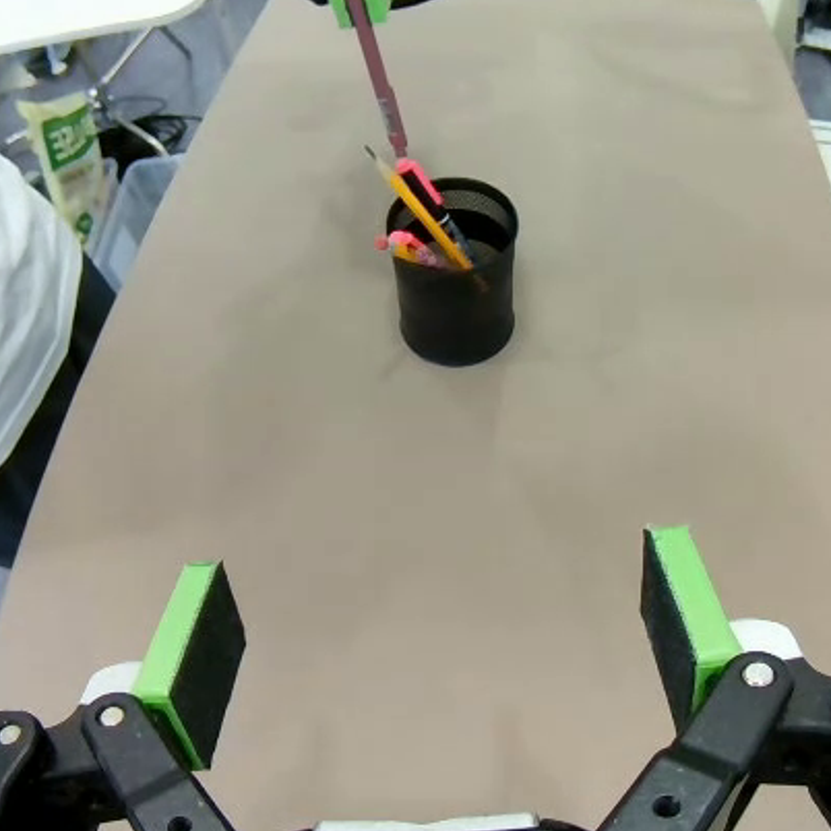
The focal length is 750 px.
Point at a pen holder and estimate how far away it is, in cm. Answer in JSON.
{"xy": [457, 319], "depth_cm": 47.6}
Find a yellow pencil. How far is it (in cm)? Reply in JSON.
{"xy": [453, 253], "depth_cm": 45.1}
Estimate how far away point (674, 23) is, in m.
0.761
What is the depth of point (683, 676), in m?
0.107
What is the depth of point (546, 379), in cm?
50.8
